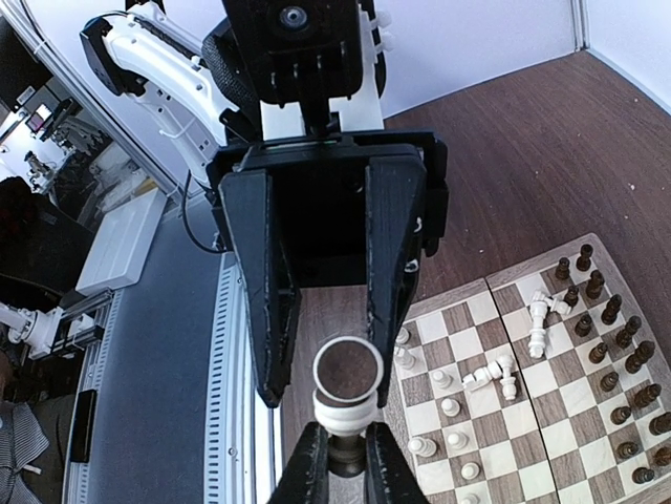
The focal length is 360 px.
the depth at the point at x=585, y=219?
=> 0.371 metres
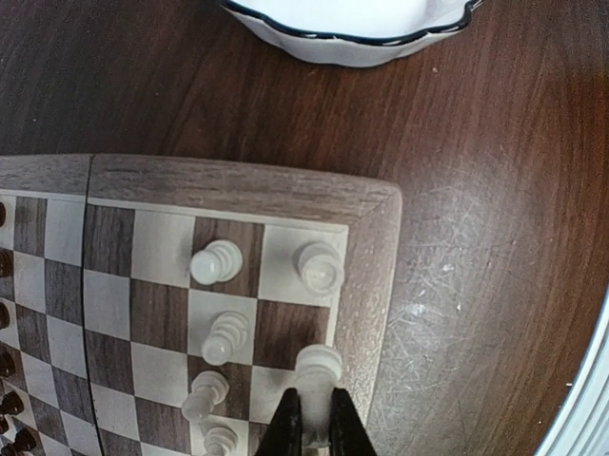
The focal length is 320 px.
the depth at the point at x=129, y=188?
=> 0.125 metres
